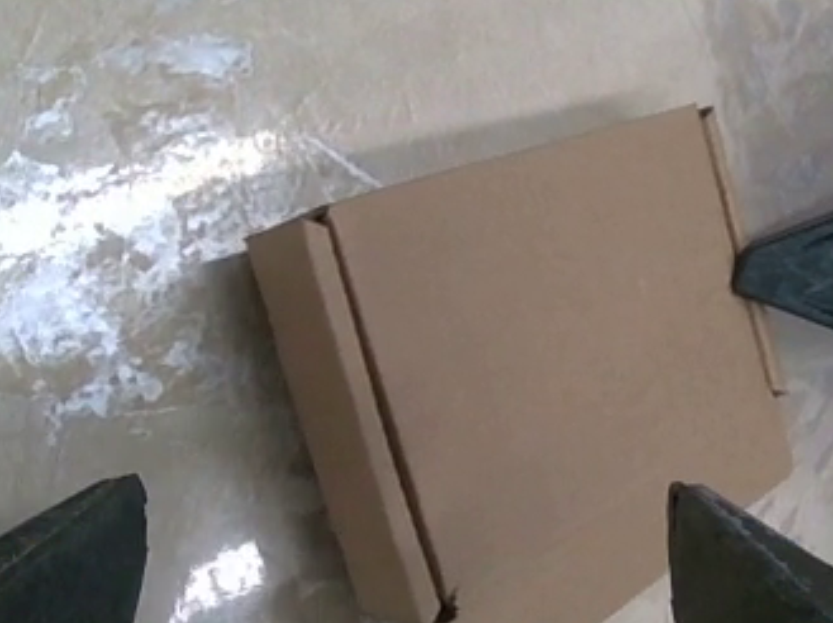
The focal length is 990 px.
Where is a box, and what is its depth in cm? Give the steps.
Position in the image: (522, 345)
Edge pixels: (474, 165), (607, 617)
Size in the image = sqrt((607 - 474)^2 + (617 - 165)^2) = 471 px
Real size: about 10.4 cm
Distance from the camera = focal length * real size / size in the image = 990 * 10.4 / 471 = 21.9 cm
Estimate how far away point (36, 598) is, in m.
0.108
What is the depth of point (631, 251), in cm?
23.8
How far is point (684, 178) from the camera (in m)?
0.254
